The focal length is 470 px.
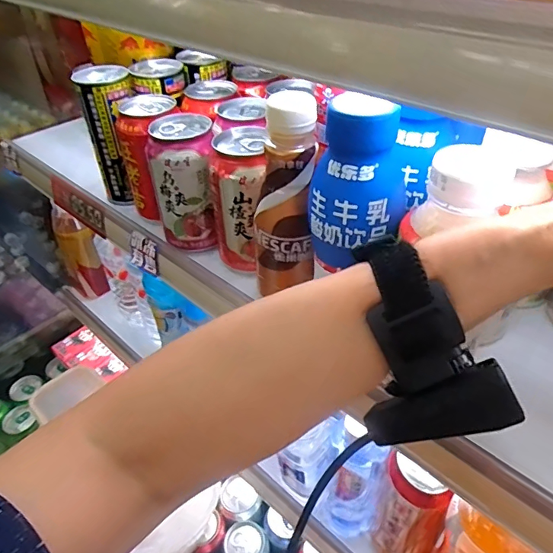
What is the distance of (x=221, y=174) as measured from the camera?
14.28 inches

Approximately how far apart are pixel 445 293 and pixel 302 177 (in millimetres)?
147

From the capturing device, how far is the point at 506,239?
0.634 feet

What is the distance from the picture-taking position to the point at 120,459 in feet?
0.662

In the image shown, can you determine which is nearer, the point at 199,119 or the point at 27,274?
the point at 199,119

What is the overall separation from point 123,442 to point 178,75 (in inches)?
14.54

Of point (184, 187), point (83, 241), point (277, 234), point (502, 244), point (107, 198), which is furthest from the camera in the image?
point (83, 241)

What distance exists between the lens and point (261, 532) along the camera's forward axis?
2.106 ft

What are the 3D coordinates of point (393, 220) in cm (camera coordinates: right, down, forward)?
(6.9, -3.3, 27.6)

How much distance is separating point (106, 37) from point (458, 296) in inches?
18.84

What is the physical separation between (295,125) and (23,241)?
1.114m

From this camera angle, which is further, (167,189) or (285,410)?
(167,189)

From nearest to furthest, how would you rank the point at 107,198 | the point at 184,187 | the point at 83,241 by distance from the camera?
the point at 184,187 < the point at 107,198 < the point at 83,241

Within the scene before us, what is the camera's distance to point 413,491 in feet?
1.302

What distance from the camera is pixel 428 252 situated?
0.202 meters

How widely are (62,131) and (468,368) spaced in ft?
2.253

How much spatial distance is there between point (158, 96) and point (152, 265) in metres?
0.163

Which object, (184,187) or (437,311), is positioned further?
(184,187)

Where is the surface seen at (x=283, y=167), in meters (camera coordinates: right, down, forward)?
(0.005, -0.072, 0.308)

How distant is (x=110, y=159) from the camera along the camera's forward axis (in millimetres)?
481

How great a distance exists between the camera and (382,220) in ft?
0.886

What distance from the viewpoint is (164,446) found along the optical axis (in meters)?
0.205

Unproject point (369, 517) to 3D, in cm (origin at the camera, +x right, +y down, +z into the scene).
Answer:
(10.0, 25.9, 50.5)
